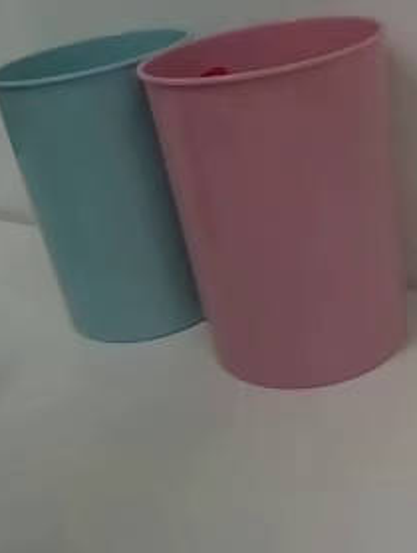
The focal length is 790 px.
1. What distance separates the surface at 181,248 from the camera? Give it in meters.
Approximately 0.617 meters
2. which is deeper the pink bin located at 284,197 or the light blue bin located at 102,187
The light blue bin
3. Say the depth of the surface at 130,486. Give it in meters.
Approximately 0.487 meters
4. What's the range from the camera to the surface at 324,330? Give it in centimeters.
Approximately 51.5 centimeters
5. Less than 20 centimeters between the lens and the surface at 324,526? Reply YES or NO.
NO
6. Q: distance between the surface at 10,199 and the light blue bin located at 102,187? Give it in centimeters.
Approximately 39.0 centimeters
